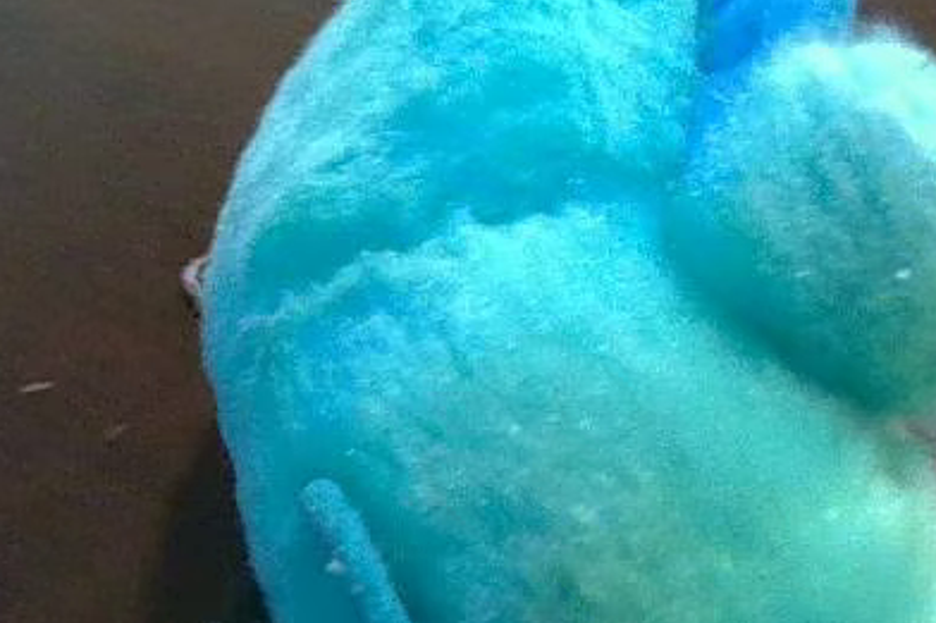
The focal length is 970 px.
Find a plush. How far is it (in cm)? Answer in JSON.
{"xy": [619, 492], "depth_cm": 5.7}
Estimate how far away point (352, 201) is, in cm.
7.1
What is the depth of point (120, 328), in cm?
13.1
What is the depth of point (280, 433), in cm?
6.9
